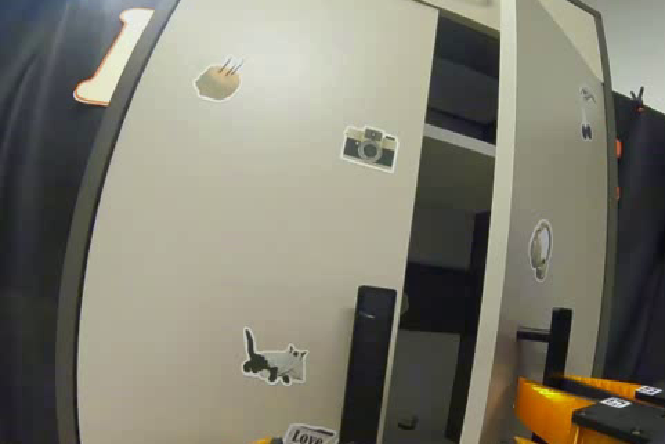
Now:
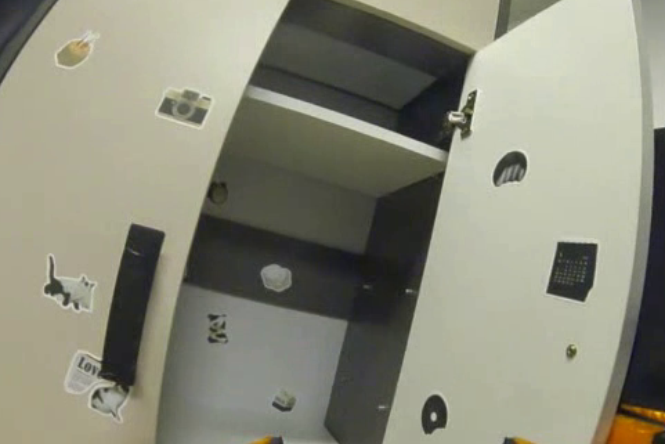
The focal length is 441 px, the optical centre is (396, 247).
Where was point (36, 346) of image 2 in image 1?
[234, 427]
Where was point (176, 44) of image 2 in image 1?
[338, 75]
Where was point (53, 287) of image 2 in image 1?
[255, 363]
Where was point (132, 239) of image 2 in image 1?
[363, 303]
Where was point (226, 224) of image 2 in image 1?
hidden
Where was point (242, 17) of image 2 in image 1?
[398, 44]
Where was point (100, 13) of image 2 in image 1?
[235, 33]
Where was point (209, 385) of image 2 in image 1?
hidden
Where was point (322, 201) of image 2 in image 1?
[424, 220]
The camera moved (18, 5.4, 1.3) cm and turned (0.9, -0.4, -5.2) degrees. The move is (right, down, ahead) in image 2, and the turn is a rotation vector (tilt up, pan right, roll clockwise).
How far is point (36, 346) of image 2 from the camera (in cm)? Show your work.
In image 1: (234, 427)
Lens distortion: too large to triangulate
Depth ≈ 28.2 cm
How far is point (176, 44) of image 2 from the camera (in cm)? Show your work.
In image 1: (338, 75)
Lens distortion: too large to triangulate
Depth ≈ 34.5 cm
